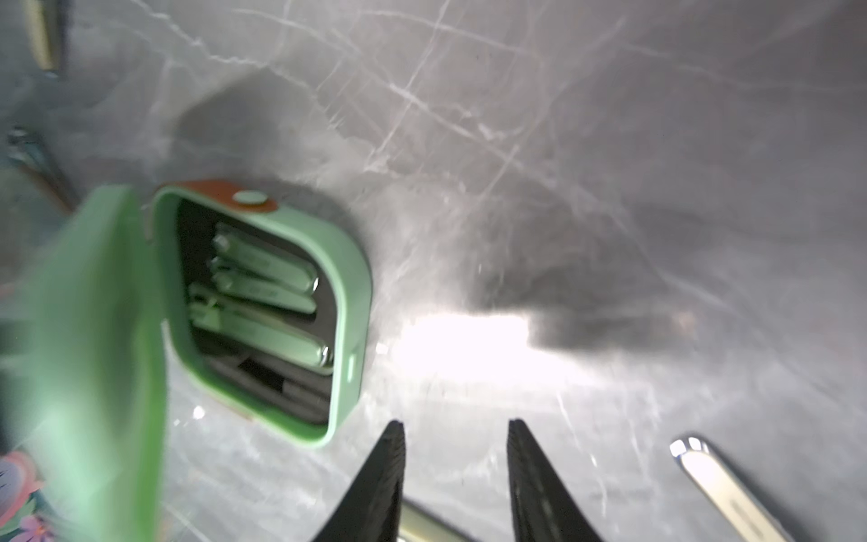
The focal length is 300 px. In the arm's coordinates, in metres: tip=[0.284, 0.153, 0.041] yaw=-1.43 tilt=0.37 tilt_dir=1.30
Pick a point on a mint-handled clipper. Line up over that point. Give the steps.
Mint-handled clipper: pixel (221, 315)
Going straight down, the gripper lands at: (472, 364)
Gap right in the image ≈ -0.122 m
Gap up in the image ≈ 0.009 m
Image right, in the arm's axes = (cos(yaw), sin(yaw)) = (cos(-1.43), sin(-1.43)) = (0.140, -0.990)
Image up, in the arm's axes = (-sin(yaw), cos(yaw)) = (0.990, 0.140)
Move = gap right × image right + gap up × image up = -0.122 × (0.140, -0.990) + 0.009 × (0.990, 0.140) = (-0.008, 0.122) m
New position = tip + move = (0.284, 0.153) + (-0.008, 0.122) = (0.276, 0.275) m
Distance to move = √((-0.008)² + 0.122²) = 0.122 m
Lined up before the move (within 0.02 m)? 0.122 ≥ 0.02, so no
